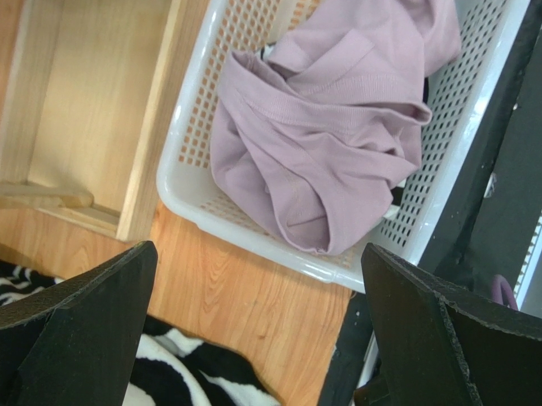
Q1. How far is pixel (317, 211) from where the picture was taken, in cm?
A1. I'd say 32.9 centimeters.

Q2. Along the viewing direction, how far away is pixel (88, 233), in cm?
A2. Roughly 52.2 centimeters.

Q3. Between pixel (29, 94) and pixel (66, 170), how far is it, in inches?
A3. approx 4.6 inches

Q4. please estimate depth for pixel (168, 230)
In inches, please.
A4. Depth: 19.3 inches.

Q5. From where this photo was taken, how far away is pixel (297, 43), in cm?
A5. Its depth is about 32.5 centimeters.

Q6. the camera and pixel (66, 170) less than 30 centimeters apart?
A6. No

